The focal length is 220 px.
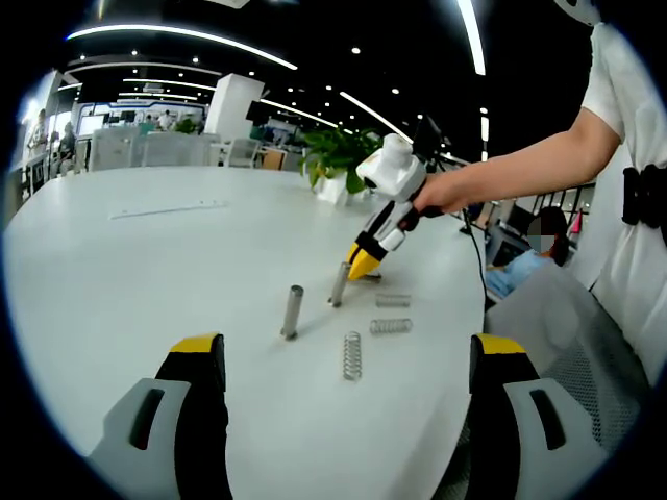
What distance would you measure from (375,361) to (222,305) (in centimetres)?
17.0

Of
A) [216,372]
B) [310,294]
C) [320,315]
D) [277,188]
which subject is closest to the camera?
[216,372]

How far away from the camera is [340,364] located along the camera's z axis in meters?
0.19

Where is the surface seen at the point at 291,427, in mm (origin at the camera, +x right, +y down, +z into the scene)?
(-37, 131, 115)

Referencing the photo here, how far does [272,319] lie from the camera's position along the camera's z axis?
0.21 m

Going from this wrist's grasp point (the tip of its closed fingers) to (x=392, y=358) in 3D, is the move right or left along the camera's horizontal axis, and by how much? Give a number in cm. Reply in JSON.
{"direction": "right", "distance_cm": 4.8}

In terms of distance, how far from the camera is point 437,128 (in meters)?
1.72

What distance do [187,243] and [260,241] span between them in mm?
128

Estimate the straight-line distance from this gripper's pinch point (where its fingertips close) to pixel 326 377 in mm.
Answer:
79

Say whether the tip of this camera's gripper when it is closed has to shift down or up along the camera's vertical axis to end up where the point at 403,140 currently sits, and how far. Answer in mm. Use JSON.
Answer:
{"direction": "up", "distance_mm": 192}

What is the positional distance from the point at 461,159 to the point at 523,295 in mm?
6080

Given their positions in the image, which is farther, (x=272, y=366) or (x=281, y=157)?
(x=281, y=157)

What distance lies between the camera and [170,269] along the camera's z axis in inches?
8.56

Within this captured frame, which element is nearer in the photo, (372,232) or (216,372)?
(216,372)

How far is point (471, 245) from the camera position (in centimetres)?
88.3

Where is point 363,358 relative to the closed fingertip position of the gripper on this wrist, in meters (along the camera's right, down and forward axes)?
(0.016, 0.055, 0.083)

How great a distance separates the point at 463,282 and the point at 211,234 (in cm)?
52.6

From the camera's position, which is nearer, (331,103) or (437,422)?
(437,422)

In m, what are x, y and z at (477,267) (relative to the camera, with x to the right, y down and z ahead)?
(0.423, 0.071, 0.604)

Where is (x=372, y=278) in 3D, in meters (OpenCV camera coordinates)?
(0.046, 0.054, 0.345)

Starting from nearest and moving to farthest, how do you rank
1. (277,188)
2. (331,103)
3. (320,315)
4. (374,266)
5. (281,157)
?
(320,315) → (374,266) → (277,188) → (281,157) → (331,103)

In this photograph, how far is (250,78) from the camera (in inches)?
163.77

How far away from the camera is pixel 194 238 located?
11.86 inches

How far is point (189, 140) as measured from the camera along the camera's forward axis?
2.605ft

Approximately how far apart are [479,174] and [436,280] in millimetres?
242

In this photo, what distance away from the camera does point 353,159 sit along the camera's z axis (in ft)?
2.20

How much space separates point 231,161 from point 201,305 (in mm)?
3051
